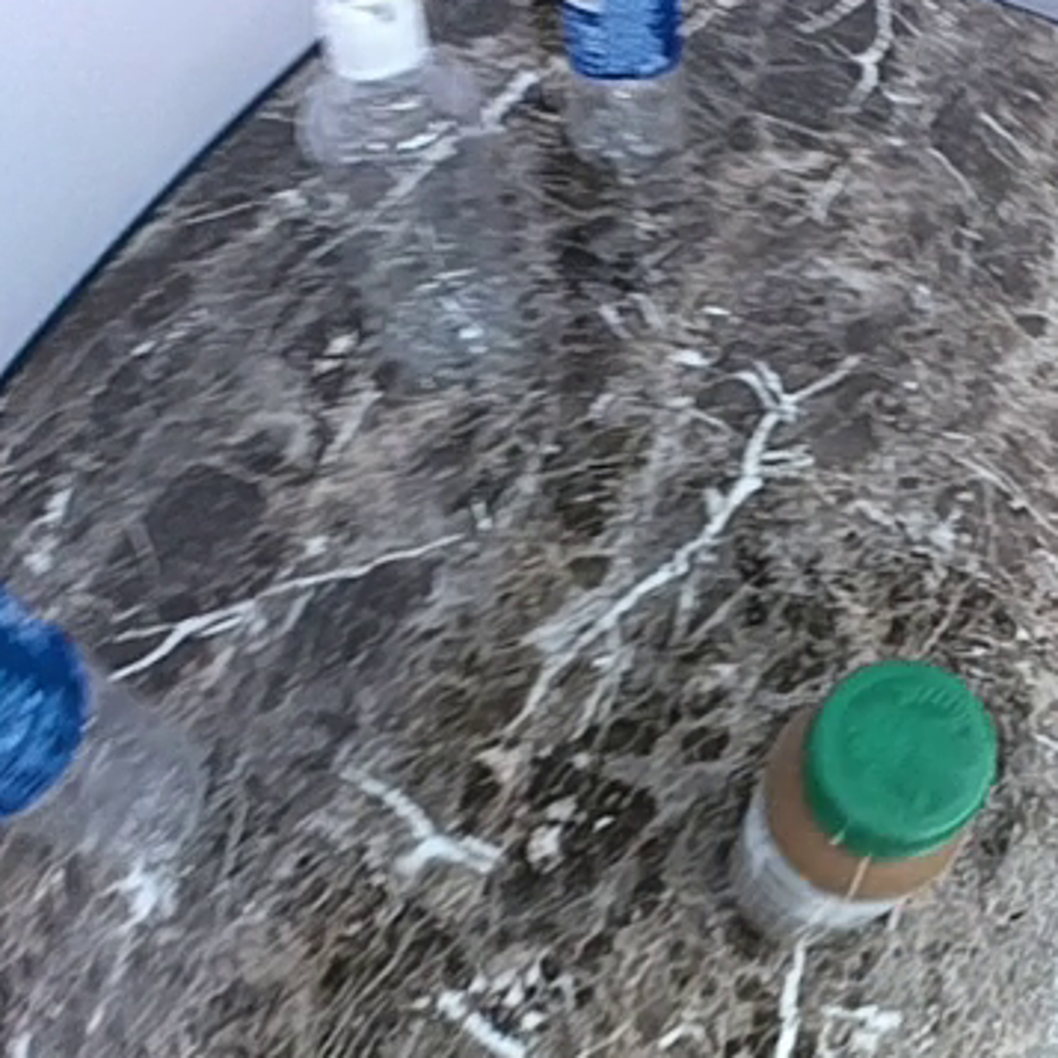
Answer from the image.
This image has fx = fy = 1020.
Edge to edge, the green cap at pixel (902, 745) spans 4.1 centimetres.
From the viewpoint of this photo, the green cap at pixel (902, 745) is 19.8 centimetres away.
